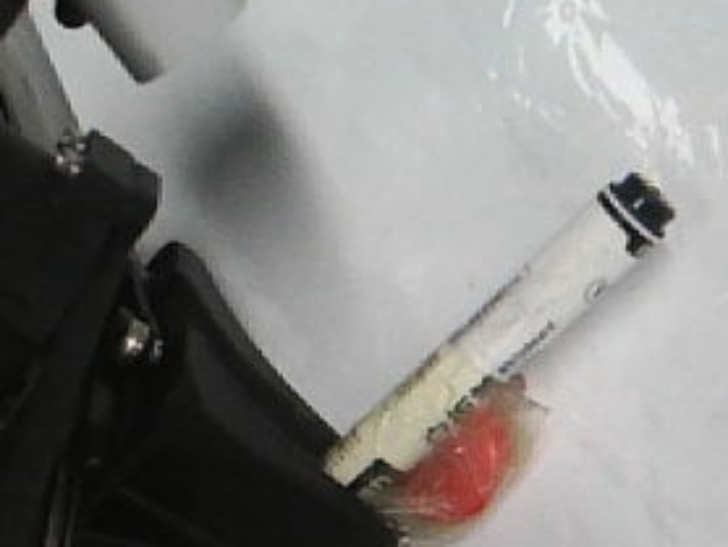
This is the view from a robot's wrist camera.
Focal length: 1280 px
[request] depth check: pixel (x=320, y=320) vs pixel (x=129, y=341), which is farther
Answer in a sentence.
[reply] As for pixel (x=320, y=320) and pixel (x=129, y=341), the farther away is pixel (x=320, y=320).
[request] From the camera, how far is pixel (x=305, y=11)? Answer in a sentence.
[reply] From the lens, pixel (x=305, y=11) is about 35.7 centimetres away.
[request] Which one is less deep in the scene, pixel (x=307, y=124) or pixel (x=587, y=82)? Answer in a sentence.
[reply] Of pixel (x=307, y=124) and pixel (x=587, y=82), the camera is closer to pixel (x=587, y=82).
[request] i need the depth for pixel (x=51, y=176)
Answer in a sentence.
[reply] The depth at pixel (x=51, y=176) is 23.8 centimetres.
[request] Camera distance of pixel (x=250, y=396)? Answer in a sentence.
[reply] The estimated depth of pixel (x=250, y=396) from the camera is 26.6 centimetres.
[request] How far is pixel (x=320, y=320) to pixel (x=250, y=396)? Answer in a sentence.
[reply] The straight-line distance between pixel (x=320, y=320) and pixel (x=250, y=396) is 6.6 centimetres.
[request] Determine the distance from pixel (x=307, y=124) to pixel (x=51, y=176). Answer in a sentence.
[reply] The actual distance between pixel (x=307, y=124) and pixel (x=51, y=176) is close to 11.9 centimetres.
